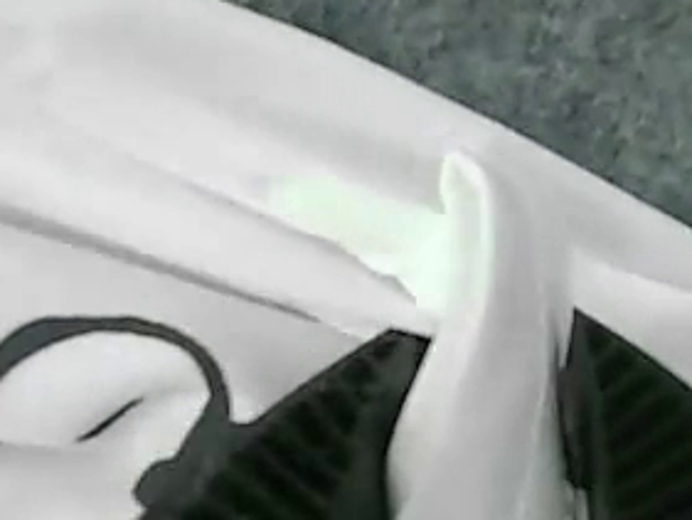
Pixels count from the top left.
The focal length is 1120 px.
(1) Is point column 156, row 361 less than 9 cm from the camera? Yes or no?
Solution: no
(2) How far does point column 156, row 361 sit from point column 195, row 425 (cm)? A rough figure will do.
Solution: roughly 1 cm
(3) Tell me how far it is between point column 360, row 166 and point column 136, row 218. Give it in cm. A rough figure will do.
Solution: roughly 3 cm
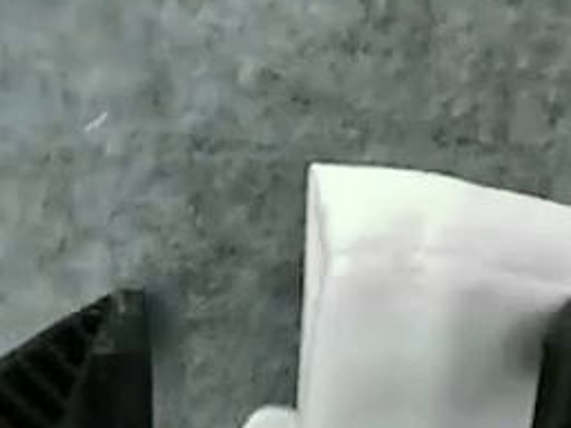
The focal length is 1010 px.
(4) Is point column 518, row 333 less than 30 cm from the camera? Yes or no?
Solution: yes
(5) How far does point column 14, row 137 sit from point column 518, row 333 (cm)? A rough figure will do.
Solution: roughly 6 cm
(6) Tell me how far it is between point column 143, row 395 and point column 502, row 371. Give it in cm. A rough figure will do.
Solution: roughly 4 cm
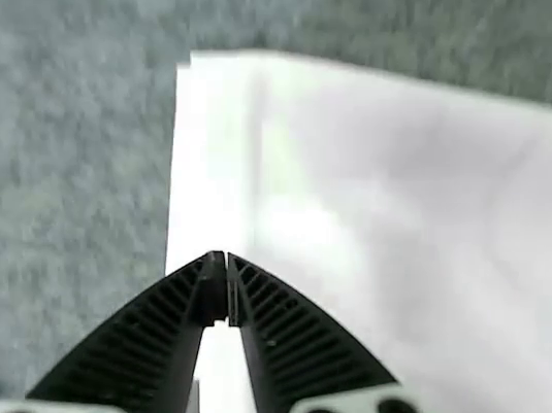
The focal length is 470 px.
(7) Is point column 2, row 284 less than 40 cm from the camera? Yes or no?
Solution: yes
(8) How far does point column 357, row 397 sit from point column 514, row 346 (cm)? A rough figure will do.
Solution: roughly 13 cm
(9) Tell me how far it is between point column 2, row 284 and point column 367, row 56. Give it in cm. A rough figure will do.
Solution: roughly 14 cm
